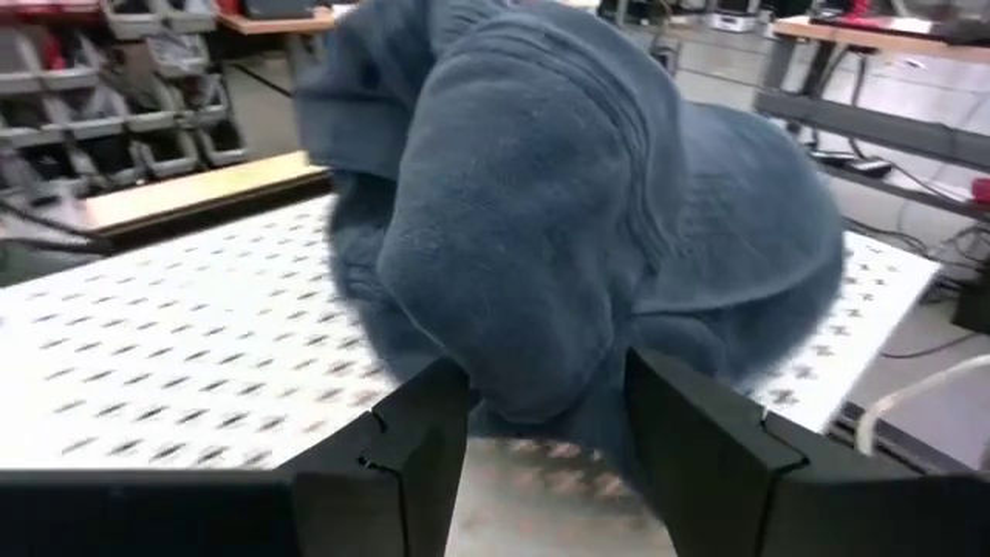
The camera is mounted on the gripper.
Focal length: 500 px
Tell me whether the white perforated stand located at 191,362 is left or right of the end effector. Left.
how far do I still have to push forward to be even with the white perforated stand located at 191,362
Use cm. Around 3.7 cm.
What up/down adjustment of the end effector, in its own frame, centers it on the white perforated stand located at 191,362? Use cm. Down by 2.1 cm.
